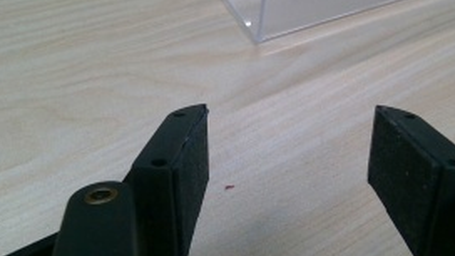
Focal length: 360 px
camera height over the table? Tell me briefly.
The camera is at 13.1cm.
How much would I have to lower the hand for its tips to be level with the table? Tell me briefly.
The tips are 4.4cm up.
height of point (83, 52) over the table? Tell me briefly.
It's 0.0cm up.
